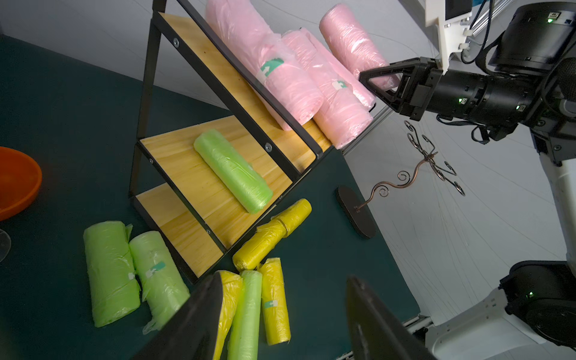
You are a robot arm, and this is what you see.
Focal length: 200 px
Picture this frame reflected across its vertical center line. On which side of the pink roll at (346, 38), right or left, does the lime green roll at (232, 169) land?
a) left
b) right
b
Suppose the pink roll at (346, 38) is rotated so it points at the lime green roll at (232, 169). Does it then point right or left in the camera's view?
a) left
b) right
a
In a y-up frame laid over the photo, is the y component of the offset vector from the yellow roll at (274, 309) toward the pink roll at (346, 38) negative or positive?
a) positive
b) negative
a
